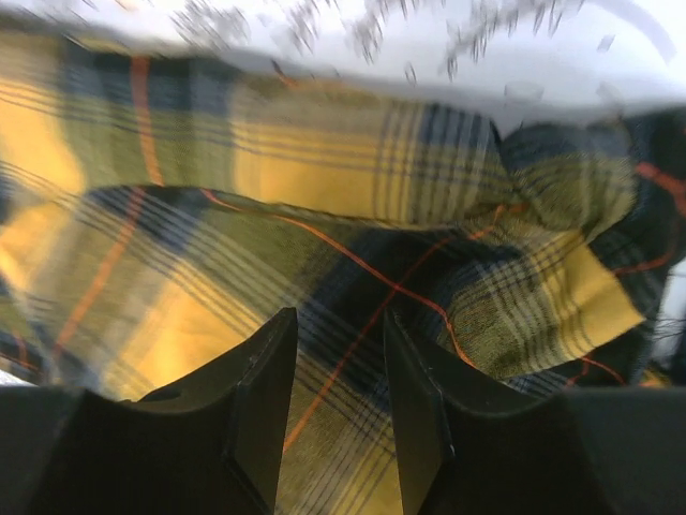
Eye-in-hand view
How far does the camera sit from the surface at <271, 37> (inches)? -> about 5.8 inches
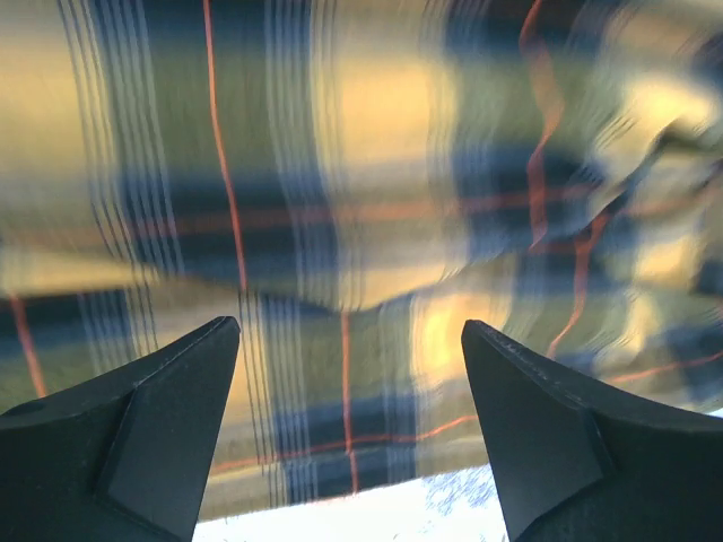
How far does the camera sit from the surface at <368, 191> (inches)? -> about 7.7 inches
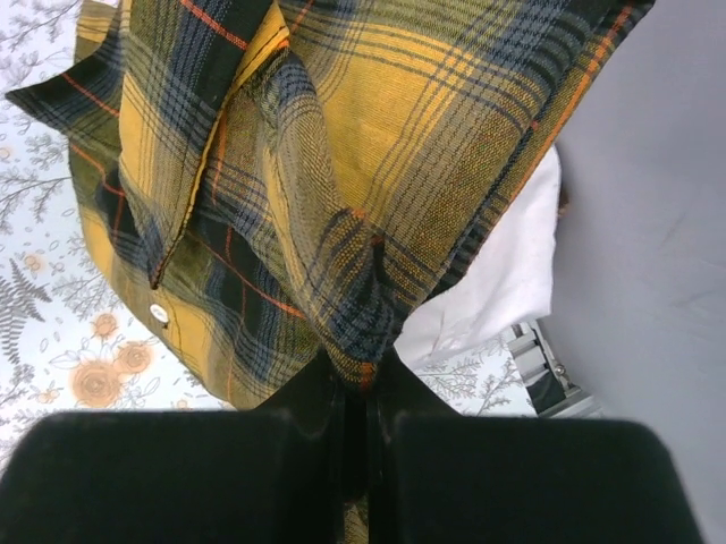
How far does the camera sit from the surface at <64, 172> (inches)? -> about 15.2 inches
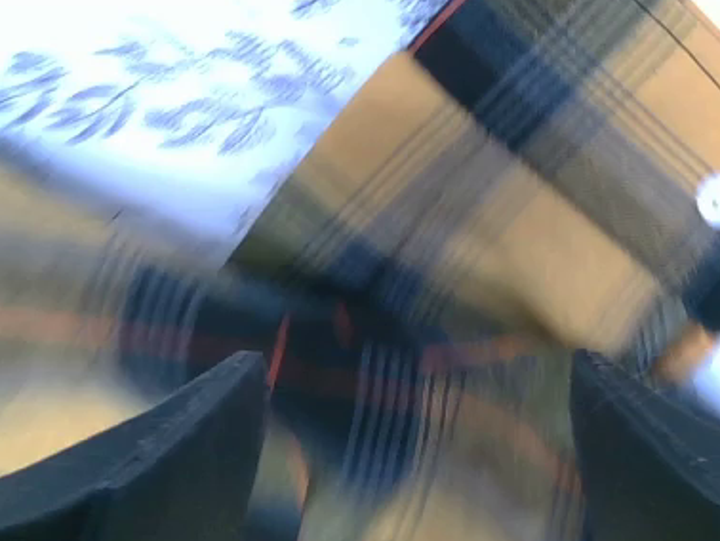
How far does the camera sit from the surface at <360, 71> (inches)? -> about 8.0 inches
